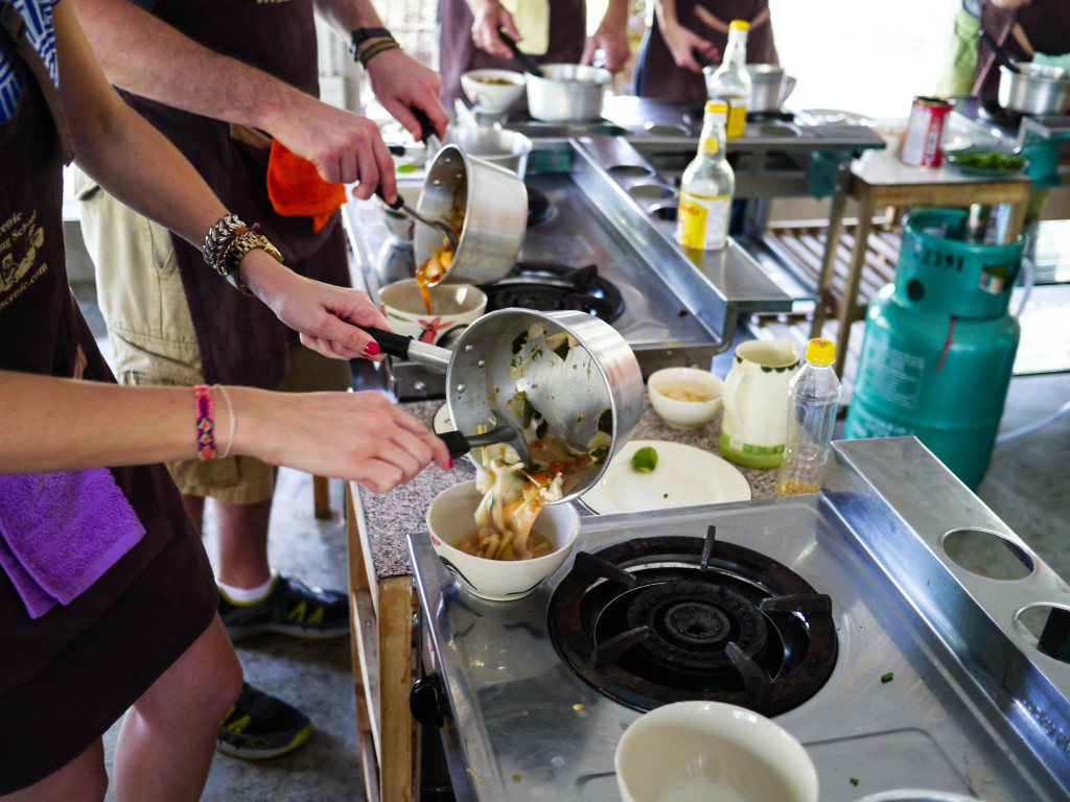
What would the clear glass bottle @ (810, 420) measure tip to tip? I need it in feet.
Around 0.6 feet

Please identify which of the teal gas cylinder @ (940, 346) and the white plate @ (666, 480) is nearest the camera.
The white plate

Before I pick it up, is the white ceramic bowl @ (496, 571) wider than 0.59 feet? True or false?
False

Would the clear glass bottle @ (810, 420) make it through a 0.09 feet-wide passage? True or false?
False

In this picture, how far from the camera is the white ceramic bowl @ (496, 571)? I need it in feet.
Around 4.5 feet

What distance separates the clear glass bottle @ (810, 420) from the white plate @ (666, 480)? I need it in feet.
Around 0.6 feet

